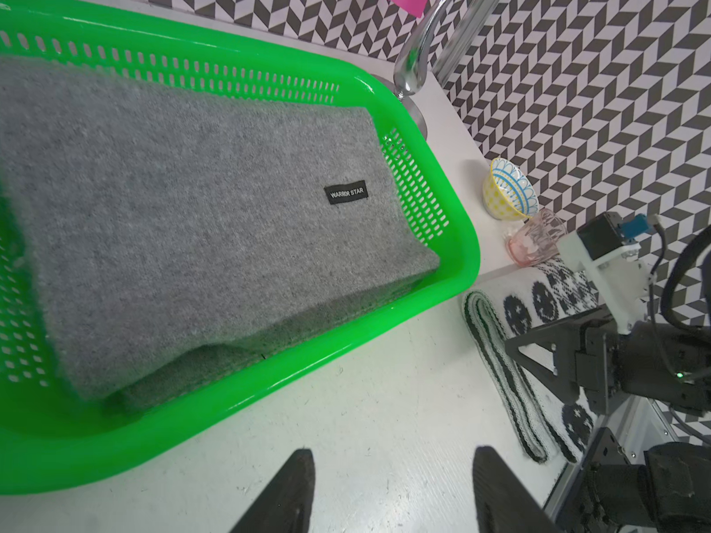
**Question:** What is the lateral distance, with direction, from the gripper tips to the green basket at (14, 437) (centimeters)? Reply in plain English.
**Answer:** Estimate: 13.7 centimetres left.

